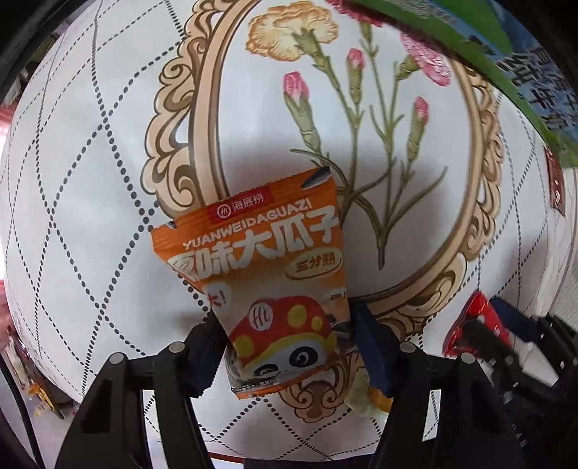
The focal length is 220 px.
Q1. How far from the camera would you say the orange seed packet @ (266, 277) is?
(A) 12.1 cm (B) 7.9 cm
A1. B

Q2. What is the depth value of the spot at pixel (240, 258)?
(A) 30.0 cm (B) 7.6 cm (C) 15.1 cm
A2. B

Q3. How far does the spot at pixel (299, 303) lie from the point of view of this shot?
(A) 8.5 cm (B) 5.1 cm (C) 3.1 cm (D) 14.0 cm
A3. A

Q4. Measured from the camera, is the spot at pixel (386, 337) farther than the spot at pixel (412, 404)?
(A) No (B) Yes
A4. B

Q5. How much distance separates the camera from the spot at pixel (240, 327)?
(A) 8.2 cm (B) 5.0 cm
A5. A

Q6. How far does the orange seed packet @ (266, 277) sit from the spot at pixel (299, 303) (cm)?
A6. 1.7 cm.

